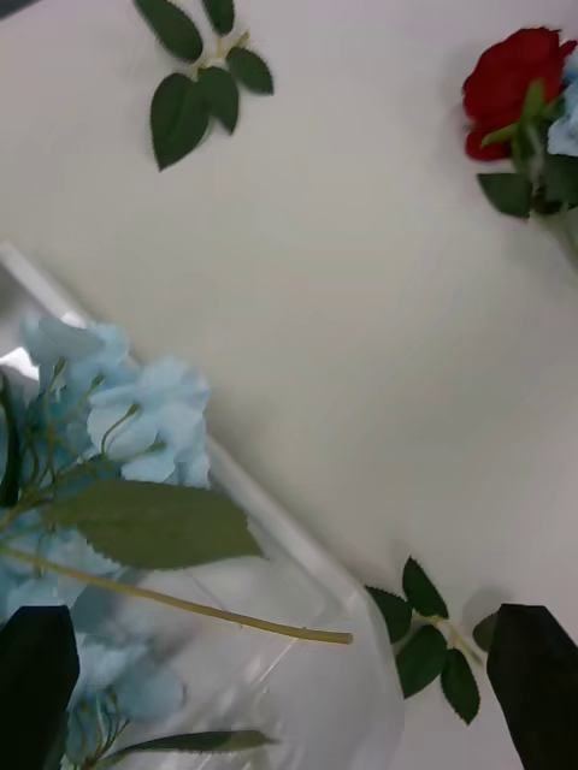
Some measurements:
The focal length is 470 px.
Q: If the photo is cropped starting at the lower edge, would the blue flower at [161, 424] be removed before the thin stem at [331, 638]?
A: no
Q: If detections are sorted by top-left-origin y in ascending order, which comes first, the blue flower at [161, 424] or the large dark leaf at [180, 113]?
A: the large dark leaf
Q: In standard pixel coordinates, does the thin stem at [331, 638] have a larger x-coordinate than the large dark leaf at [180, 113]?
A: yes
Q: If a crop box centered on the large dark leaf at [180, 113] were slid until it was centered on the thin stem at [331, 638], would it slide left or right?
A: right
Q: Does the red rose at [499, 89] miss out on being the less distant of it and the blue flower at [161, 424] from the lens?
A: yes
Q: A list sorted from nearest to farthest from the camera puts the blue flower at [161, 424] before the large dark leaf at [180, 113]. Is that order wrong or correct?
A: correct
